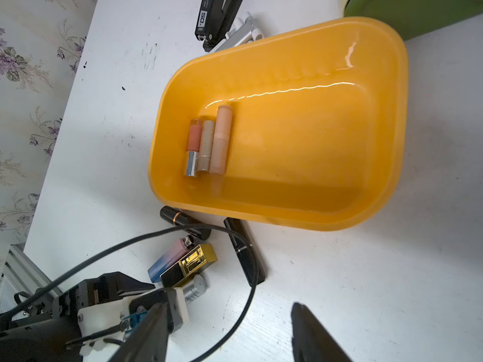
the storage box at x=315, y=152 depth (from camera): 0.232 m
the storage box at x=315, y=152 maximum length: 0.245 m
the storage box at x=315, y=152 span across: 0.164 m
